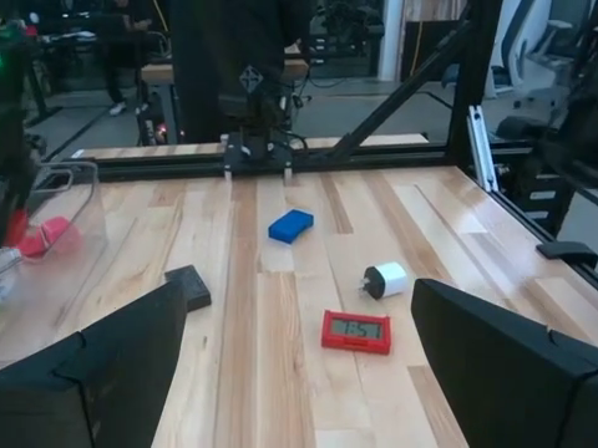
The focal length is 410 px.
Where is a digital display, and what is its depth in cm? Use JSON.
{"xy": [358, 329], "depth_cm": 38.2}
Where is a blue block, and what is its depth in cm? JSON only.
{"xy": [294, 223], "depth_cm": 55.8}
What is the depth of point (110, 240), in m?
0.566
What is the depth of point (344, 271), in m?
0.482
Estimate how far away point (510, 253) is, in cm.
49.8
